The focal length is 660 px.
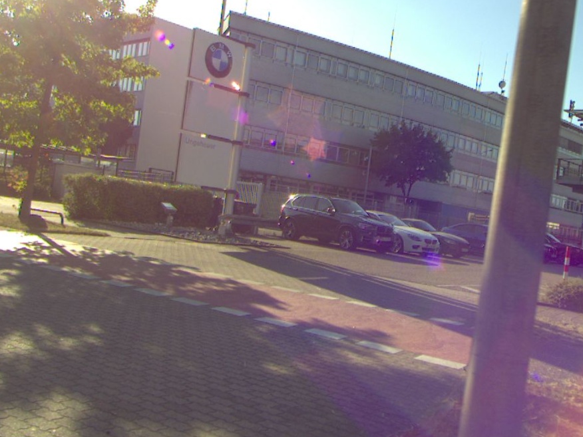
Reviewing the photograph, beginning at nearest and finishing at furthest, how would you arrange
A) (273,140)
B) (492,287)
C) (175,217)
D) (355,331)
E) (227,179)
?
(492,287), (355,331), (227,179), (175,217), (273,140)

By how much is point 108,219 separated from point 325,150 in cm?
3864

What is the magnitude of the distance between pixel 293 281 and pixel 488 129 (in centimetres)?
6341

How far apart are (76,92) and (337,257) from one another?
7.88 meters

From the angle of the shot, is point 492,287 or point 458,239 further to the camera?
point 458,239

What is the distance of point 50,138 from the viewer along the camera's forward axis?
16206 millimetres

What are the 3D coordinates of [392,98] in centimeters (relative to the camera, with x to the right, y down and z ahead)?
(962, -1091, 6147)

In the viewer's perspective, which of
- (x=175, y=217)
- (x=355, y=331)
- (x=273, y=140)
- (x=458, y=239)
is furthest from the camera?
(x=273, y=140)

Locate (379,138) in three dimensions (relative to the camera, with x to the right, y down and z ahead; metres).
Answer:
(7.73, -6.69, 56.84)

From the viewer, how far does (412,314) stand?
949 centimetres

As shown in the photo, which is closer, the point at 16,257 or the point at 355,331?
the point at 355,331

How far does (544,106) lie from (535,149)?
0.51 feet

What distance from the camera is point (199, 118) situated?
63.1ft

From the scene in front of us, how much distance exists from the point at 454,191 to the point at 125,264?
196ft

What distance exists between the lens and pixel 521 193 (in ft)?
7.69

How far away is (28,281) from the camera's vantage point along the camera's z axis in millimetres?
9069

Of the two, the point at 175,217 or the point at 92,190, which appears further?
the point at 175,217

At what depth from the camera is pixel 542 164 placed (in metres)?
2.34

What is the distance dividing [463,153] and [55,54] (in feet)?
188

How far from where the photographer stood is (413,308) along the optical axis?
10.1m

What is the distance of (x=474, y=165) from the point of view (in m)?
69.7

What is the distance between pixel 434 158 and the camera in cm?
5533

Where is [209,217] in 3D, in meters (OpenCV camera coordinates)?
(-2.83, -0.05, 23.32)
